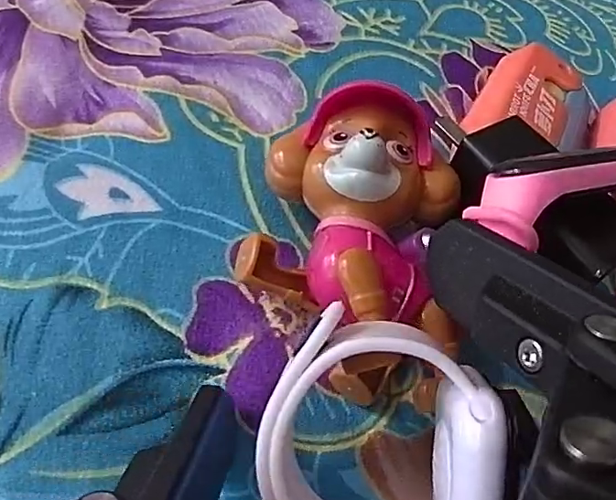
Question: Ranking the toy pup seen at (359, 194) and the floral cloth seen at (23, 156) by distance from the camera, which comes out farther?
Options: the floral cloth | the toy pup
Answer: the floral cloth

Question: Which is closer: pixel (152, 468), the white watch seen at (389, 476)?
Options: pixel (152, 468) | the white watch seen at (389, 476)
Answer: pixel (152, 468)

Question: Of pixel (165, 278) and pixel (610, 117), which is a longer way from the camera?
Options: pixel (165, 278) | pixel (610, 117)
Answer: pixel (610, 117)

Question: Depth to pixel (354, 225), please.
Options: 4.3 centimetres | 12.8 centimetres | 7.4 centimetres
Answer: 12.8 centimetres

